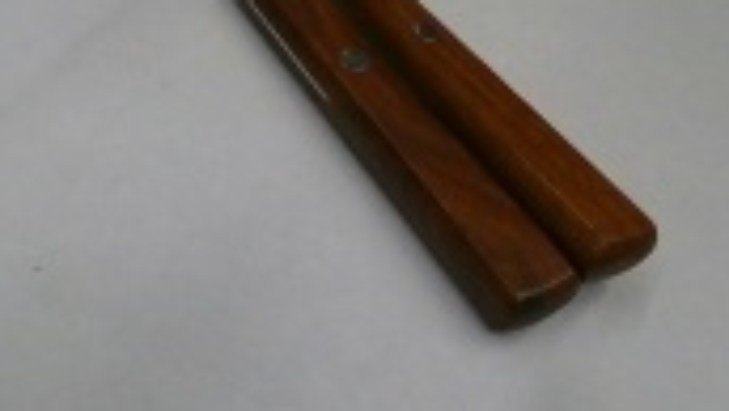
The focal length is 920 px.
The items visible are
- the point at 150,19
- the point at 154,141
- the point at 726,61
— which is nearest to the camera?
the point at 154,141

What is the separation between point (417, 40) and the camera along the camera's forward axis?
18.6 cm

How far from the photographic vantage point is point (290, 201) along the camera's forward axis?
0.550ft

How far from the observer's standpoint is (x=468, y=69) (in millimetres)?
182

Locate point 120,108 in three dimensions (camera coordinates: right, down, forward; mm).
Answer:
(-47, -19, 175)

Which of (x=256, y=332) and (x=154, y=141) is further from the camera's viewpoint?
(x=154, y=141)

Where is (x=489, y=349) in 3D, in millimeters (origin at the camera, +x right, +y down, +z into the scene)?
(20, 24, 154)

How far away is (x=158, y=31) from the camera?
0.19 meters

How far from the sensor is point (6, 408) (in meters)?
0.13

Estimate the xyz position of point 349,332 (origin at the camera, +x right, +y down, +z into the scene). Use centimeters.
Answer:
(-0.3, 2.1, 15.0)

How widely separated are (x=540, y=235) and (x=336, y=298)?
36mm

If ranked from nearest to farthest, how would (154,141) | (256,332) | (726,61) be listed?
(256,332)
(154,141)
(726,61)

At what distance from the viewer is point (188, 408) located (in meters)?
0.14

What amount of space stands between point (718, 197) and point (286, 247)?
0.295 ft

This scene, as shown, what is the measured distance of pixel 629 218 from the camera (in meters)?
0.16

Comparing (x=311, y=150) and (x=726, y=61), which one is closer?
(x=311, y=150)

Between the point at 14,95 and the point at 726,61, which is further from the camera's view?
the point at 726,61

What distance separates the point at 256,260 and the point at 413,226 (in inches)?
1.19

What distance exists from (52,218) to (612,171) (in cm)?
10.9

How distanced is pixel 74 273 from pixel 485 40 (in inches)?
4.31

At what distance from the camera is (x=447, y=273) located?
163 mm

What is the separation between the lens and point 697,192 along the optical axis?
191mm

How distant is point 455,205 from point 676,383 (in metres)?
0.05
